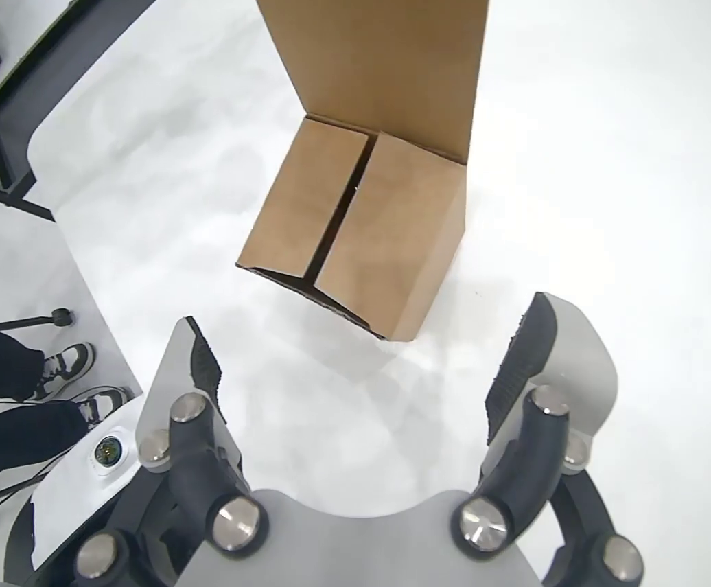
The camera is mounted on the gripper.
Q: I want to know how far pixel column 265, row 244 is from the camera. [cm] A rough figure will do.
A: The camera is 16 cm from pixel column 265, row 244.
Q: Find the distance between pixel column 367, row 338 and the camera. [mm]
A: The camera is 233 mm from pixel column 367, row 338.
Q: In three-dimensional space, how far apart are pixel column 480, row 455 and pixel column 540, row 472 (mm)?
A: They're about 161 mm apart.
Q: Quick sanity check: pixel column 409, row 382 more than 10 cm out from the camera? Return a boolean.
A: True
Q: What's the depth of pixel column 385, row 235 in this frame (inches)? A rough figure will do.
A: Approximately 6 in.
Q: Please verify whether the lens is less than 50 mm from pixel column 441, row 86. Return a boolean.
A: False
